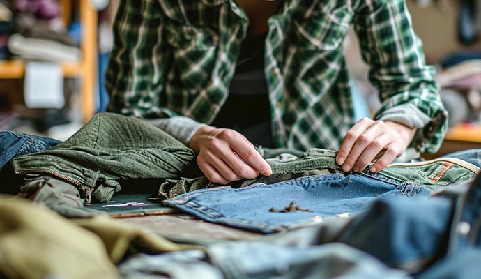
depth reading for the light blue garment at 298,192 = 1.38 meters
